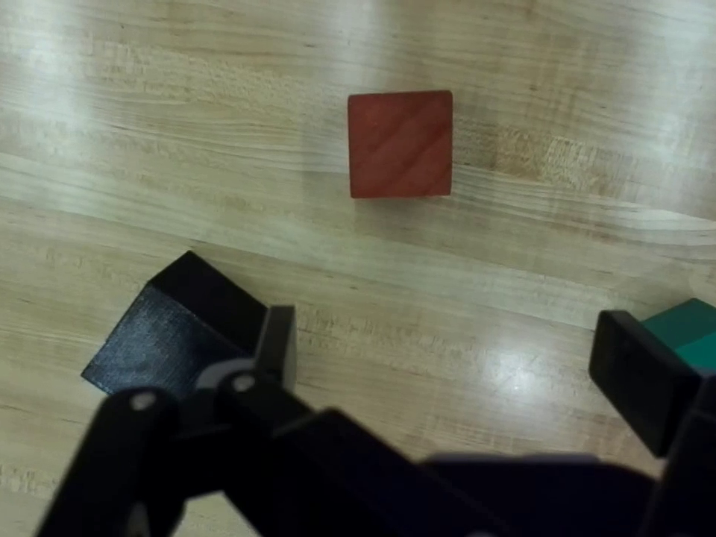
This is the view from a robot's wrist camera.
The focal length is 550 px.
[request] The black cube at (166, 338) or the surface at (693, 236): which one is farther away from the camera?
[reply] The surface at (693, 236)
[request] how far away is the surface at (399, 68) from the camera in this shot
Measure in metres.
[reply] ~0.301m
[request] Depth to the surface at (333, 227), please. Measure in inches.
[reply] ~12.8in
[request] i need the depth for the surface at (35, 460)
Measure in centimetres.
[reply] ~37.6cm
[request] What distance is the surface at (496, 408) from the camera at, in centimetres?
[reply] ~35.2cm
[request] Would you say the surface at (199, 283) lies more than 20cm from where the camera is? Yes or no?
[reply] Yes
